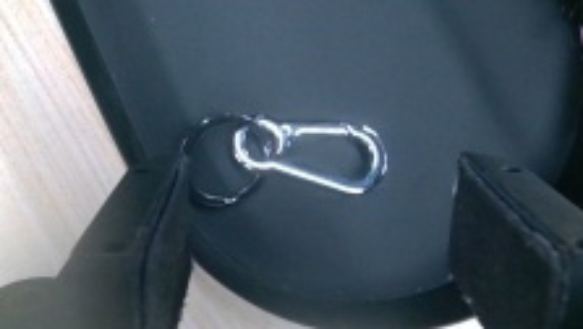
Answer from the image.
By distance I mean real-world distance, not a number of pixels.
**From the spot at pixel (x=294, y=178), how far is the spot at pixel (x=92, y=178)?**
I get 6.5 cm.

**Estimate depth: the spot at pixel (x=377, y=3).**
The spot at pixel (x=377, y=3) sits about 18.7 cm away.

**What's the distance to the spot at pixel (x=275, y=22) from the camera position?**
That's 18.3 cm.

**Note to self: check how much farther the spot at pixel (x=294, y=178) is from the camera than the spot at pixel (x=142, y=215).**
My estimate is 10.6 cm.

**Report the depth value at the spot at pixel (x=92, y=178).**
That's 17.9 cm.

